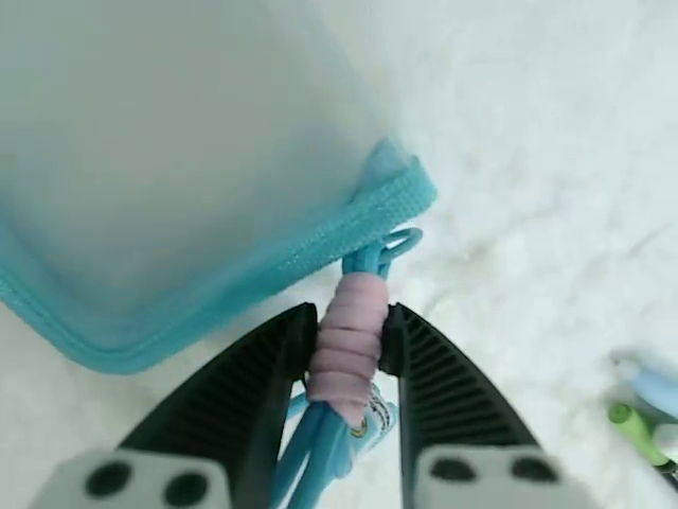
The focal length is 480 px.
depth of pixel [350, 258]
about 13.3 centimetres

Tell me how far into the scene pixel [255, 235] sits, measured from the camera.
about 15.6 centimetres

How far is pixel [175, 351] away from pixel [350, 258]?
about 6.6 centimetres

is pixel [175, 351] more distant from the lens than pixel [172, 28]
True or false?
true

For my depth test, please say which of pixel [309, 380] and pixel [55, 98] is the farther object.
pixel [55, 98]

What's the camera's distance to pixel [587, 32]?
about 13.0 centimetres

